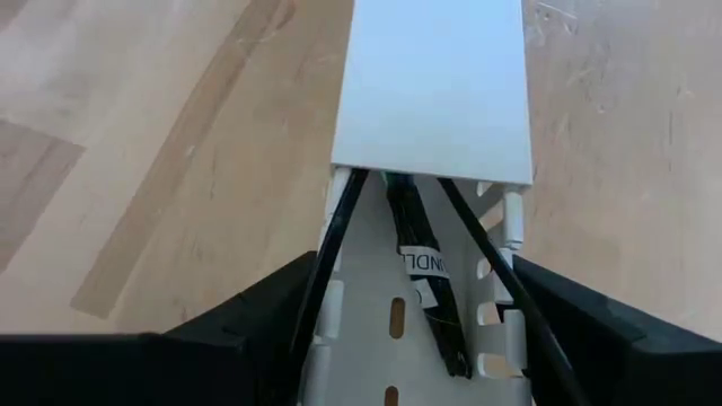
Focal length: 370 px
Q1. Estimate depth: the spot at pixel 685,35. I need it in cm. Digits only.
A1. 18.2

Q2. depth from camera for the spot at pixel 123,319
I need it in cm. Digits only.
A2. 12.7

Q3. Report the point-to-point distance between the spot at pixel 498,328 and the spot at pixel 185,29. I need it in cm. Digits only.
A3. 18.0

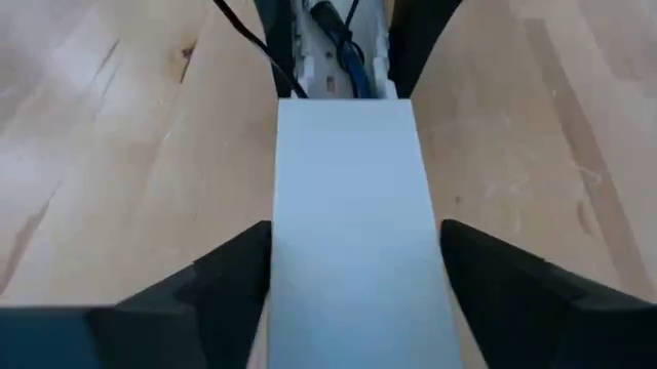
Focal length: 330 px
Q4. Estimate depth: the spot at pixel 23,26. I need it in cm. Digits only.
A4. 22.7

Q5. depth from camera for the spot at pixel 226,285
I need it in cm. Digits only.
A5. 6.9

Q6. Report the point-to-point distance between the spot at pixel 307,33 and the spot at pixel 583,46. I need it in cm. Digits only.
A6. 19.1

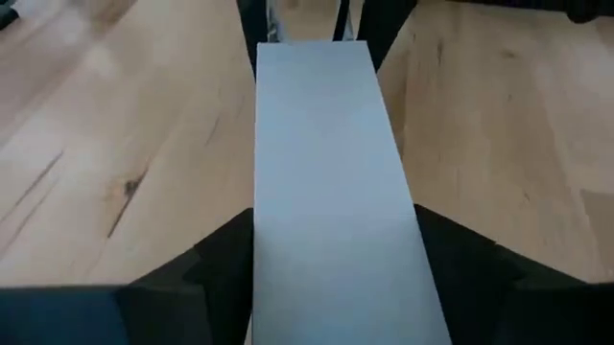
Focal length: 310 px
Q7. Estimate depth: the spot at pixel 413,15. I need it in cm. Digits only.
A7. 24.0

Q8. depth from camera for the spot at pixel 504,129
I need it in cm. Digits only.
A8. 17.6

Q9. Report the point-to-point distance between the spot at pixel 502,151 and the spot at pixel 302,74. I need it in cm. Digits only.
A9. 11.9

